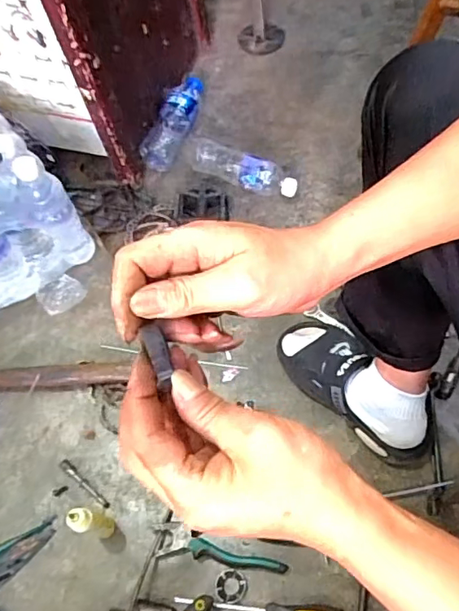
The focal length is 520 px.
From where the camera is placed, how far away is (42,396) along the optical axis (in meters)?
0.857

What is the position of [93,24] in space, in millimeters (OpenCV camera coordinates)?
(-190, -404, 815)

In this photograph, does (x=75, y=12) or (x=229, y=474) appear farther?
(x=75, y=12)

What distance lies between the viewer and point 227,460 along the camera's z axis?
0.886 feet

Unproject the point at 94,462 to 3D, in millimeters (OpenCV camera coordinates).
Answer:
(-197, 242, 795)

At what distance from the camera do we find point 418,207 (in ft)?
1.084

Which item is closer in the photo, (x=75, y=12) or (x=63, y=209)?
(x=75, y=12)

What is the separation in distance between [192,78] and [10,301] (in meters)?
0.588

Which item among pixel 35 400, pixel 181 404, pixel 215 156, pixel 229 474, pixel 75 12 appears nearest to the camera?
pixel 229 474

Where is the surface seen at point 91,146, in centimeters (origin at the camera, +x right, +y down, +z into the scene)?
(-25.9, -30.3, 107.5)

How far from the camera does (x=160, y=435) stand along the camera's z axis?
27.6 centimetres

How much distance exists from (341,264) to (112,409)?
23.27 inches

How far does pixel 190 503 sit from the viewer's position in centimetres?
25.9

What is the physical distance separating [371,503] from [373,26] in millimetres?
1271

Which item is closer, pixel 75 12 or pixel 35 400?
pixel 75 12

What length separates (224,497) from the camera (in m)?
0.259

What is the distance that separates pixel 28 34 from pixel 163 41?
0.916 ft

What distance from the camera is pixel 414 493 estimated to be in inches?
27.44

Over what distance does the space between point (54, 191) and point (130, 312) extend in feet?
2.026

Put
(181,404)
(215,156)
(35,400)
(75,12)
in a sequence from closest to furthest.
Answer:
(181,404) < (75,12) < (35,400) < (215,156)

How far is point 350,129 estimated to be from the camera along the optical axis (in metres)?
1.058

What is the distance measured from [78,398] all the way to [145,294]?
593 mm

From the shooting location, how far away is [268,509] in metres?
0.257
